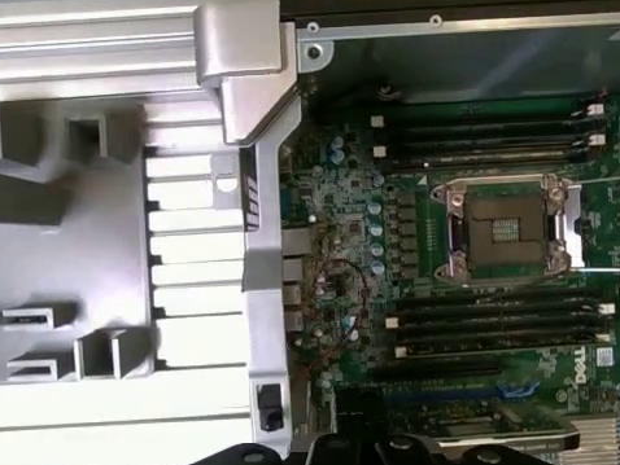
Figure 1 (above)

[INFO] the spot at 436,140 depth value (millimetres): 358
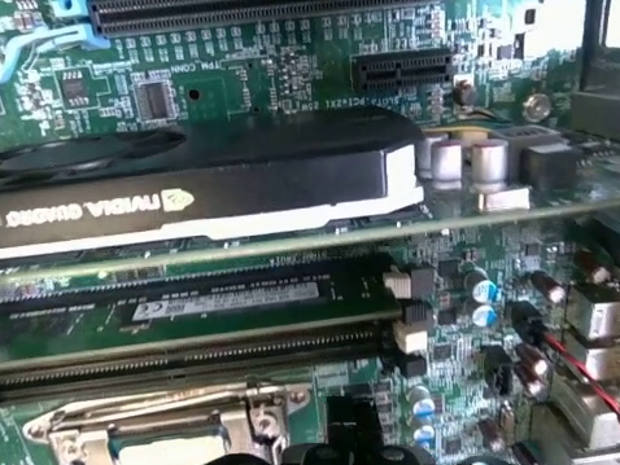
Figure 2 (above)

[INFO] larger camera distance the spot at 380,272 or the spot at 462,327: spot at 462,327
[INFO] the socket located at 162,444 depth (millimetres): 178
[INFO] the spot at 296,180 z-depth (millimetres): 82
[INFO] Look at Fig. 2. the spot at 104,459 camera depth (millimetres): 178
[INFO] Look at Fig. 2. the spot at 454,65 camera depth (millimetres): 147
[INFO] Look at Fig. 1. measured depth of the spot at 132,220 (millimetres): 370
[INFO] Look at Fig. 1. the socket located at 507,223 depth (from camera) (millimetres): 355
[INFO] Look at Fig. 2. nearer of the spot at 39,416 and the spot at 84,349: spot at 84,349
